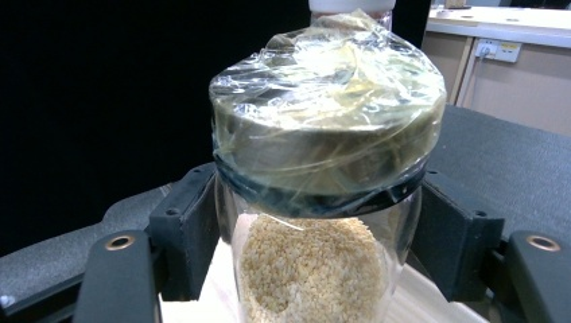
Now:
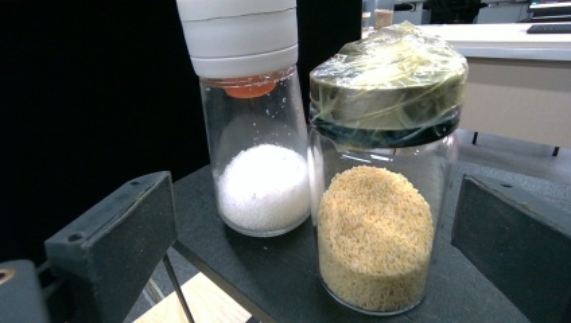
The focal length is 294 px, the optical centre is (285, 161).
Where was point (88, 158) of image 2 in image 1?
[154, 104]
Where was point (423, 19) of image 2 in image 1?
[502, 2]
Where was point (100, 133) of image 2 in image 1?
[166, 83]
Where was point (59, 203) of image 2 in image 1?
[127, 141]
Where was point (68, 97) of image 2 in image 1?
[144, 46]
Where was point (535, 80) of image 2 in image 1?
out of view
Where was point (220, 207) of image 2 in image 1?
hidden
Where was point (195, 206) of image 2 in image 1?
hidden
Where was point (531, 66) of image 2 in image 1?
out of view
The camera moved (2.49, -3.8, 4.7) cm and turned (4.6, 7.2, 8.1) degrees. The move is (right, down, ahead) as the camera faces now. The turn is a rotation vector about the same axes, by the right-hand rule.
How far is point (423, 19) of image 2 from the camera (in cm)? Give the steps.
Same point in image 1: (502, 2)
Lens distortion: small
Corrected for the turn = (502, 2) rotated by (-4.6, -7.2, -8.1) degrees = (423, 18)
Shift in y = 18 - 19 = -1 px, too small to triangulate
Depth: about 366.9 cm
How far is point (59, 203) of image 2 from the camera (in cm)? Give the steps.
Same point in image 1: (127, 141)
Lens distortion: small
Corrected for the turn = (127, 141) rotated by (-4.6, -7.2, -8.1) degrees = (76, 191)
Shift in x = 76 - 59 = 17 px
Pixels from centre = 76 - 285 = -209 px
Depth = (focal length * move right - pixels from centre * move ahead) / shift = (294 * 2.49 - (-209) * 4.7) / 17 = (732.06 - (-982.3)) / 17 = 1714.36 / 17 = 100.8 cm
